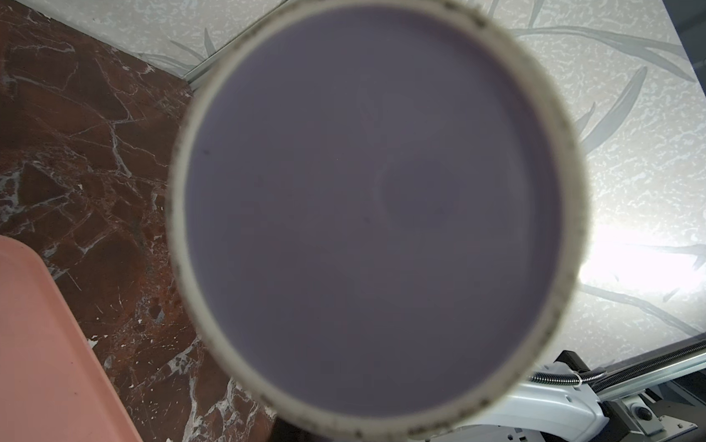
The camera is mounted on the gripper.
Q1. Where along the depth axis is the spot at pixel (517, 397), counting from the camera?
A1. 29.6cm

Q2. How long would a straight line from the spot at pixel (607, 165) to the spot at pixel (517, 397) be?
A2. 56.6cm

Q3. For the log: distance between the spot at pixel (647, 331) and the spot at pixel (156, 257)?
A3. 97.6cm

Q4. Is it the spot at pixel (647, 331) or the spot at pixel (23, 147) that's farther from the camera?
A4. the spot at pixel (647, 331)

